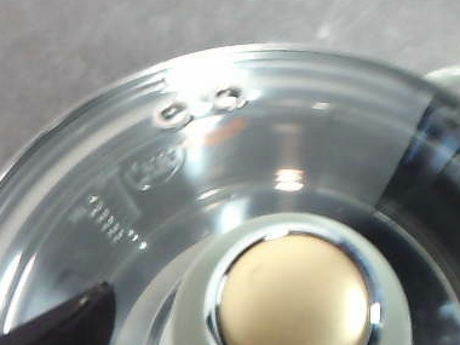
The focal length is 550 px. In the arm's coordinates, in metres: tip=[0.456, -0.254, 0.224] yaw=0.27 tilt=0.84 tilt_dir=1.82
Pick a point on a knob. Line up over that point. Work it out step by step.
Knob: at (292, 312)
Where the gripper would land: (300, 305)
Error right in the image ≈ -0.002 m
Error up in the image ≈ -0.003 m
Image right, in the arm's axes = (cos(yaw), sin(yaw)) = (cos(0.27), sin(0.27)) = (0.964, 0.267)
Image up, in the arm's axes = (-sin(yaw), cos(yaw)) = (-0.267, 0.964)
Move = error right × image right + error up × image up = -0.002 × (0.964, 0.267) + (-0.003) × (-0.267, 0.964) = (-0.001, -0.003) m
New position = tip + move = (0.456, -0.254) + (-0.001, -0.003) = (0.455, -0.257) m
Distance to move = √((-0.001)² + (-0.003)²) = 0.003 m
Lined up to begin with (within 0.02 m)? 0.003 < 0.02, so yes
